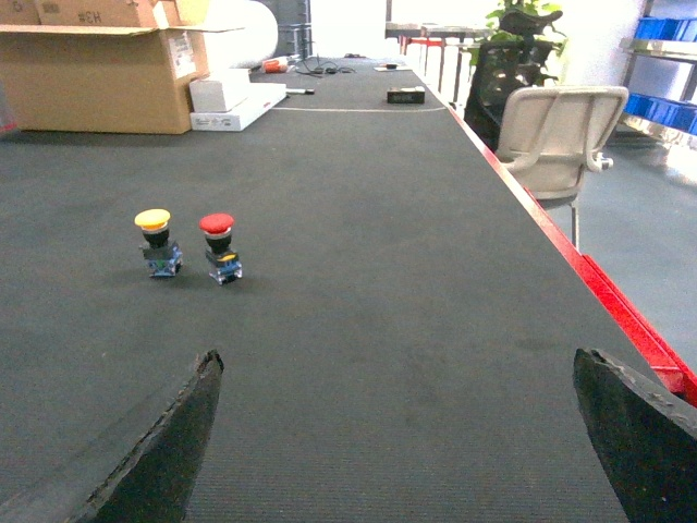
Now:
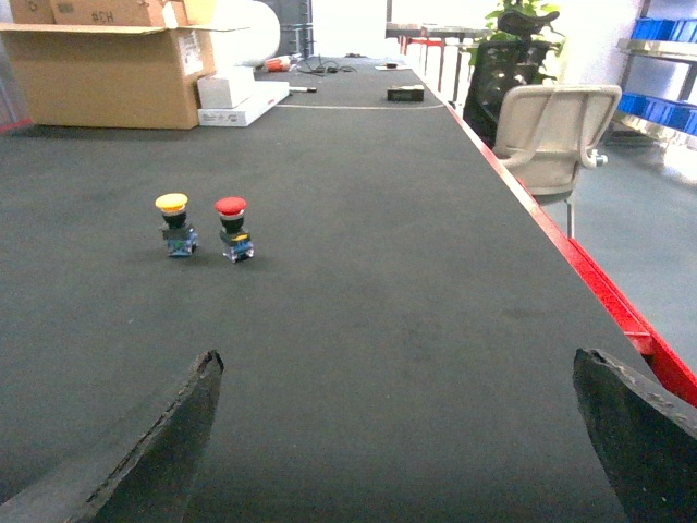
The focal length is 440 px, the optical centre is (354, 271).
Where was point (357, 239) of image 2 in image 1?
[355, 256]
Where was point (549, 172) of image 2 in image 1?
[553, 176]
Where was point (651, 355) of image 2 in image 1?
[682, 392]
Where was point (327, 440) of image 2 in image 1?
[319, 505]
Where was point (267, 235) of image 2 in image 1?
[258, 252]
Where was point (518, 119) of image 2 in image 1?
[522, 121]
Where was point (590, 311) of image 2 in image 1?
[611, 340]
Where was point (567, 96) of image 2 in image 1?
[573, 98]
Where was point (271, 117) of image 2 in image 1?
[267, 120]
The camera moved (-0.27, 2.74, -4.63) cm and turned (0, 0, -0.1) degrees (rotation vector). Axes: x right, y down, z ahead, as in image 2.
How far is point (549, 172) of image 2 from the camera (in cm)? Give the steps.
Same point in image 1: (553, 176)
Lens distortion: small
With the camera's turn undone = (553, 176) rotated by (0, 0, 0.1) degrees = (553, 176)
Shift in x = 553 - 549 = 4 px, too small to triangulate
Depth by eye ≈ 176.2 cm
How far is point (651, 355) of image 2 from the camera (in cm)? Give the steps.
Same point in image 1: (682, 392)
Lens distortion: small
With the camera's turn undone = (682, 392) rotated by (0, 0, 0.1) degrees = (682, 393)
Shift in y = 393 - 355 = 38 px
Pixels from centre = 393 - 271 = 122 px
Depth = (focal length × move down - pixels from centre × move ahead) / shift = (440 × 2.74 - 122 × (-4.63)) / 38 = (1205.6 - (-564.86)) / 38 = 1770.46 / 38 = 46.6 cm
